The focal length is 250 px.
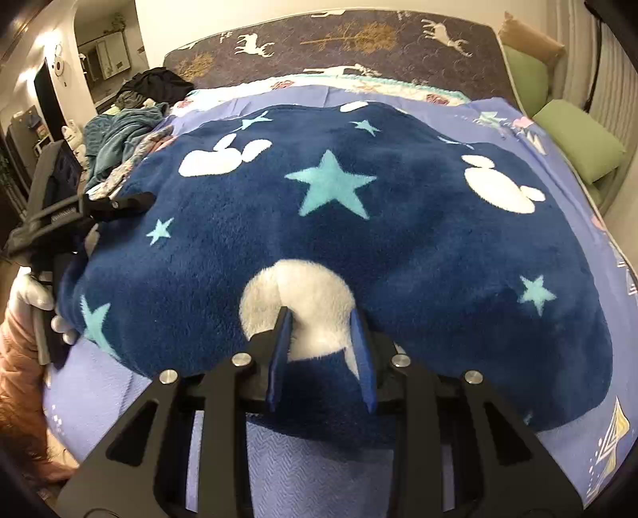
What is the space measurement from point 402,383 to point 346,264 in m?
0.066

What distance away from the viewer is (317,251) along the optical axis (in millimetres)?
123

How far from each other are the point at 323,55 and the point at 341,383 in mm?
1190

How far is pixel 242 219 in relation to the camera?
0.137 meters

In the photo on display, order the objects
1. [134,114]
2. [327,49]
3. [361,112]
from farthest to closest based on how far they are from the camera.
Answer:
[327,49], [134,114], [361,112]

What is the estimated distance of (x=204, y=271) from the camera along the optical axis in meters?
0.121

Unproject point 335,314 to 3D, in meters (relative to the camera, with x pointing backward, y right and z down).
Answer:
(-0.109, 0.007, 0.029)

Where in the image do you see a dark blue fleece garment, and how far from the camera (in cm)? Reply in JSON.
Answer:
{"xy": [399, 223], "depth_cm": 13.0}

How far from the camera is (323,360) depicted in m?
0.099

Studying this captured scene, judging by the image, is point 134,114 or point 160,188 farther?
point 134,114

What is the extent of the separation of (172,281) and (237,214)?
0.056 metres

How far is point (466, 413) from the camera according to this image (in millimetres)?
49

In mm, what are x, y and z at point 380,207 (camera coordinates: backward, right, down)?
(-136, 35, -25)

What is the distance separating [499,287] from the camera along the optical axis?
0.100 m

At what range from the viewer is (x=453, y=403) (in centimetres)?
5.9

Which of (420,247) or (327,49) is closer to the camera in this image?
(420,247)

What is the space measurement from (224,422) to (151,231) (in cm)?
14.8

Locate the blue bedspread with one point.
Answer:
[555, 174]

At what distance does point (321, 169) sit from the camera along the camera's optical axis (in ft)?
0.501
